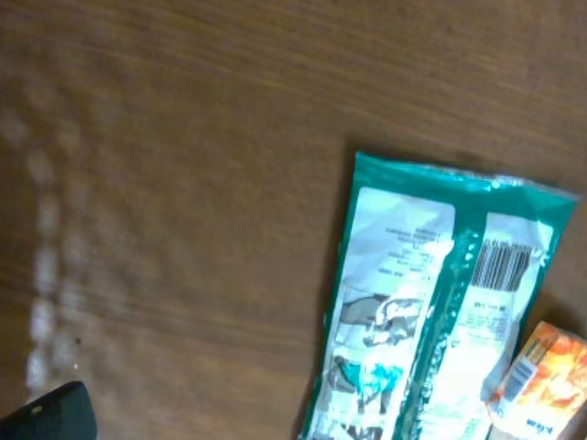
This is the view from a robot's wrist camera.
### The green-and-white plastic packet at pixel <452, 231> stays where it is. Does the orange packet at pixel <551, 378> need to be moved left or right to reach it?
left

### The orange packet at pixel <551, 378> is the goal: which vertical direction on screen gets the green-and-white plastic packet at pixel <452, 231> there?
down

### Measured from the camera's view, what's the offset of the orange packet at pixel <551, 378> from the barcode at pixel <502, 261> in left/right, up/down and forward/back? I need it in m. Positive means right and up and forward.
(0.034, -0.075, 0.007)

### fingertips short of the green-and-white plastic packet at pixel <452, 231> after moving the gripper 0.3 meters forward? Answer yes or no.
No.

